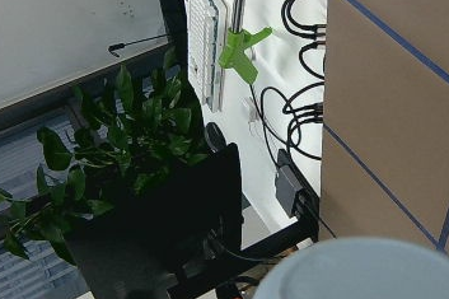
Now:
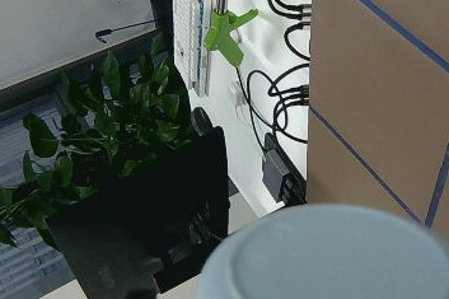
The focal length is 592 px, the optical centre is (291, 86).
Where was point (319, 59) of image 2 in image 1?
[334, 79]
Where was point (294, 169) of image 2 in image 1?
[307, 185]
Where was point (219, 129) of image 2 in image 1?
[234, 145]
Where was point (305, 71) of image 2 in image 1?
[320, 90]
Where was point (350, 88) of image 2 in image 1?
[364, 107]
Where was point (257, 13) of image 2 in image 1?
[271, 31]
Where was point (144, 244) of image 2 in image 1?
[158, 260]
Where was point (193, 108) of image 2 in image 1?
[207, 123]
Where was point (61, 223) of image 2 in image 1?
[79, 239]
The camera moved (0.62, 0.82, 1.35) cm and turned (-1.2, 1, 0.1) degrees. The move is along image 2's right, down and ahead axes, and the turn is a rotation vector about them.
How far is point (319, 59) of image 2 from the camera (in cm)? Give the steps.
Match in image 1: (334, 79)
Lens distortion: small
Without the rotation = (334, 79) rotated by (1.2, -1, -0.1) degrees = (324, 67)
Parallax in y = 67 − 59 = 8 px, too small to triangulate
Depth by eye ≈ 74.4 cm
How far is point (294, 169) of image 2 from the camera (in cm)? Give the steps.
Match in image 1: (307, 185)
Lens distortion: small
Without the rotation = (307, 185) rotated by (1.2, -1, -0.1) degrees = (297, 172)
Parallax in x = 297 − 294 = 3 px, too small to triangulate
Depth by eye ≈ 116.4 cm
